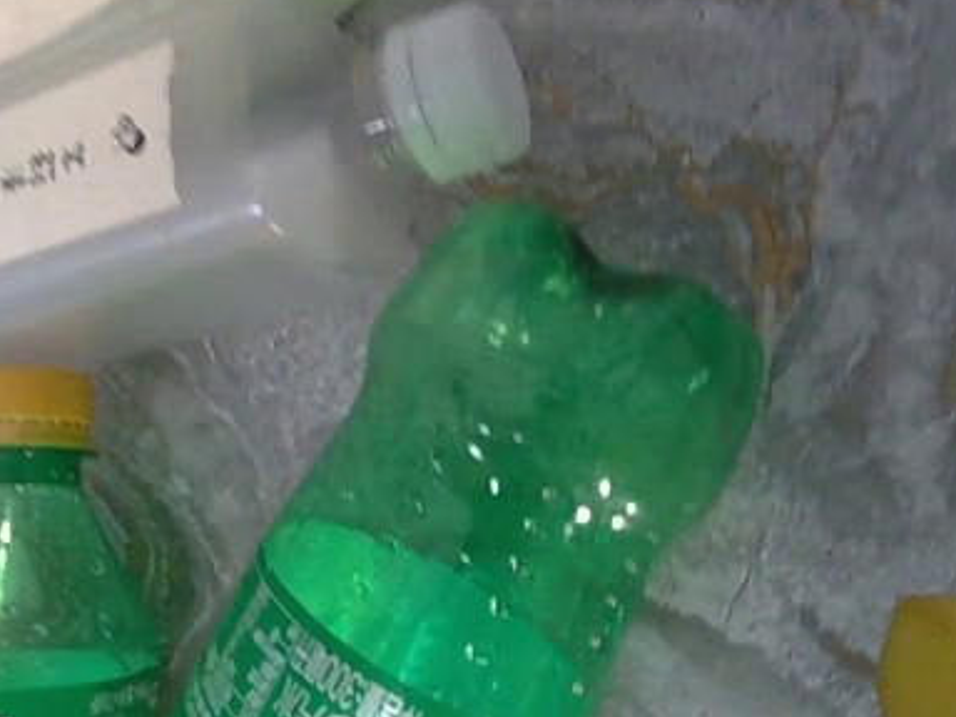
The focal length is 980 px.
To avoid crossing, the arm entering from the image's right edge should take which object, the yellow-capped neighbour located at (x=33, y=685) or the tilted green bottle located at (x=469, y=536)?
=> the tilted green bottle
Which object has less sideways clearance from the picture's left border, the tilted green bottle located at (x=469, y=536) or the yellow-capped neighbour located at (x=33, y=685)?
=> the yellow-capped neighbour
